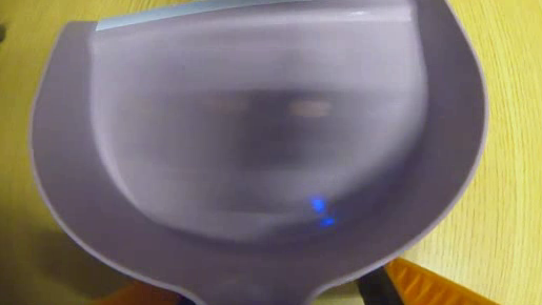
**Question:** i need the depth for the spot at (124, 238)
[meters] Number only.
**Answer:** 0.126

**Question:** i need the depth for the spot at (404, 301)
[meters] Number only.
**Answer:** 0.103

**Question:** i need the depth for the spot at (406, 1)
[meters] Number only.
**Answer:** 0.147

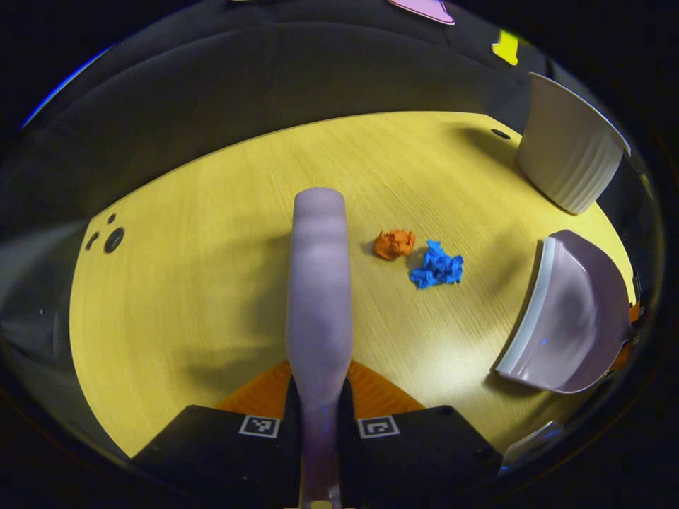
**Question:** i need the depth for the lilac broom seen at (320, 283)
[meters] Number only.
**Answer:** 0.116

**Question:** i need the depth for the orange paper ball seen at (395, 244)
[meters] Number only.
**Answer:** 0.191

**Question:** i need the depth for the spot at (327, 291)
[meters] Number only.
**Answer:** 0.114

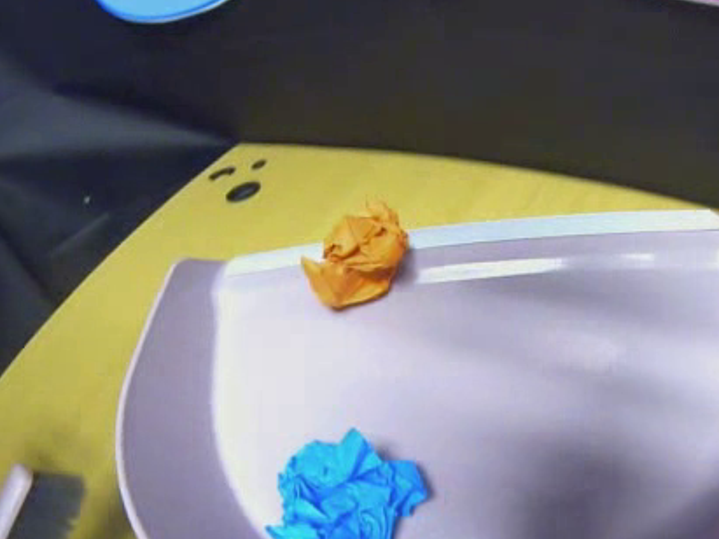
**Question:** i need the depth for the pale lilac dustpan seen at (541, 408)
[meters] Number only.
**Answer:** 0.154

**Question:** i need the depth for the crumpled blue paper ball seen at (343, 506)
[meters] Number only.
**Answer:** 0.148

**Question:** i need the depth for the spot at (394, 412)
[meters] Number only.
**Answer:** 0.168

